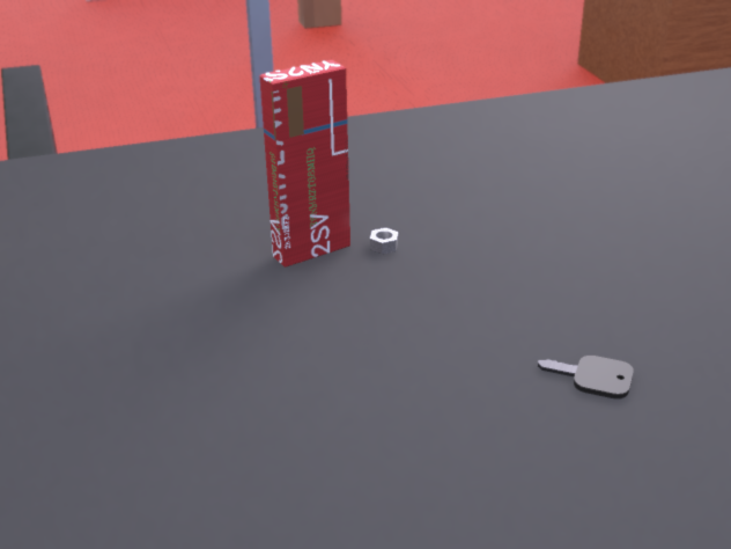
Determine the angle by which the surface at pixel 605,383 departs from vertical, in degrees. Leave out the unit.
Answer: 90
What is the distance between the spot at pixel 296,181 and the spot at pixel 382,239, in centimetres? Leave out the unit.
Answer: 7.5
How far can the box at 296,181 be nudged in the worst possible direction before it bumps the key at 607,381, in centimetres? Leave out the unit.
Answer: 15.8
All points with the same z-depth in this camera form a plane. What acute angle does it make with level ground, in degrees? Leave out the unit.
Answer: 58
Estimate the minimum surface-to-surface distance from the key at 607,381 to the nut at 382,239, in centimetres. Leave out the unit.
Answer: 13.7
